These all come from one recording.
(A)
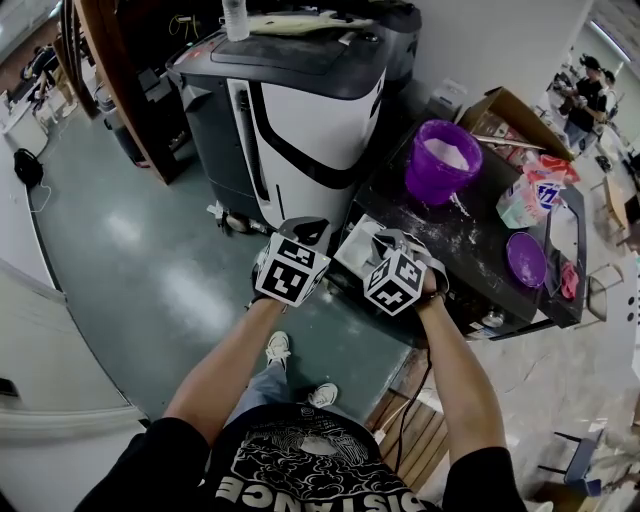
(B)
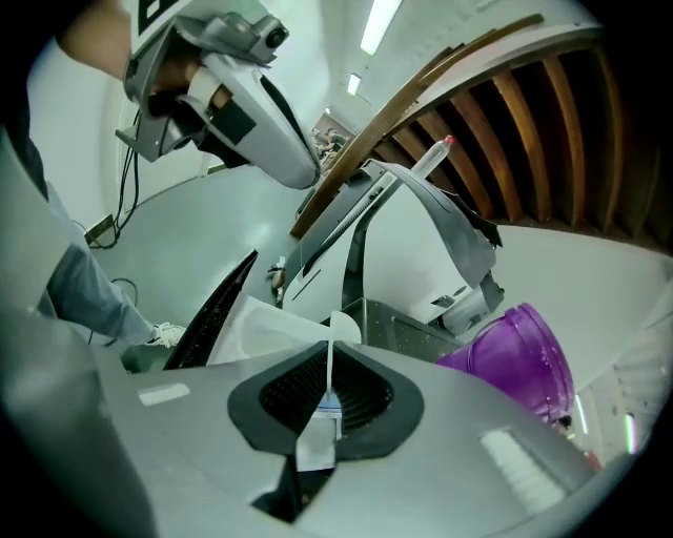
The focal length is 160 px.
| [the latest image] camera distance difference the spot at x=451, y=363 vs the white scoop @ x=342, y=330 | 1.9 in |
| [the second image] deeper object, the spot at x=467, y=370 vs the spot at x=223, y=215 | The spot at x=223, y=215 |
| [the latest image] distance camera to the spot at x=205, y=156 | 51.6 in |
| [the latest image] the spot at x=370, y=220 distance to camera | 19.3 in |
